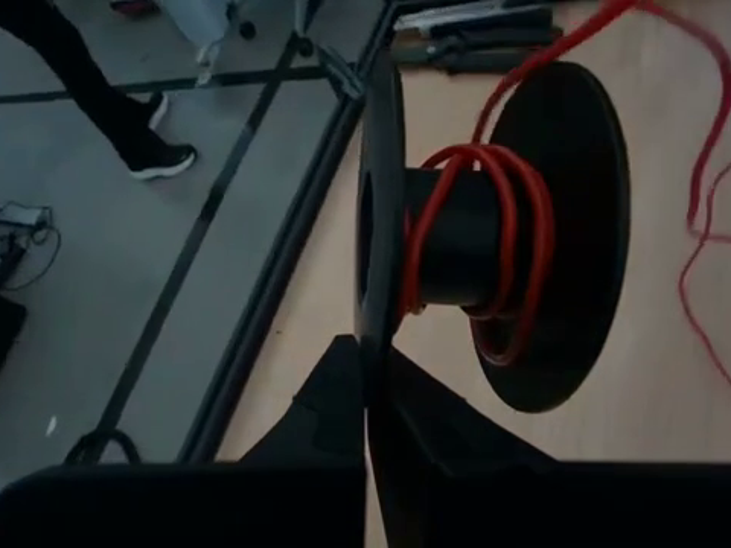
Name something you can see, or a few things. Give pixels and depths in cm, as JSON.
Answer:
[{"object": "black spool", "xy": [585, 229], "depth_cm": 9.5}]

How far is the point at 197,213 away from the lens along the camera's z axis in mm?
1690

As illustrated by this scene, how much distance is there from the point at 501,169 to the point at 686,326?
26.5cm

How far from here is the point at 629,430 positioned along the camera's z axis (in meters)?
0.294

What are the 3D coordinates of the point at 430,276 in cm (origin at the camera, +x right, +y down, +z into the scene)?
(1.3, 0.0, 10.3)

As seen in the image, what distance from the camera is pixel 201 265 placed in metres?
1.566

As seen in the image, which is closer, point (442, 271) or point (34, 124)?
point (442, 271)

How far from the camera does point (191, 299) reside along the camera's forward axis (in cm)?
151.6

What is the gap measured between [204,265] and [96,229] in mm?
640

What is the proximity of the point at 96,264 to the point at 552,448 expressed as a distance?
1.847 meters

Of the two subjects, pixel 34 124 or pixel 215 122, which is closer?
pixel 215 122

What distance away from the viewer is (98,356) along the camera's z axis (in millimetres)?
1546

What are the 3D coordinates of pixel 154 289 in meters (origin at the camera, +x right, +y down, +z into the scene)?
(-0.708, 0.053, 1.594)

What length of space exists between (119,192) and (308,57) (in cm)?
92.5

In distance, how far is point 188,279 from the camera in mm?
1560

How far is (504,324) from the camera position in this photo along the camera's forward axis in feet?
0.382

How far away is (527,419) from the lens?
0.314m

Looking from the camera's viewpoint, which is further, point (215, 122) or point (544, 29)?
point (215, 122)
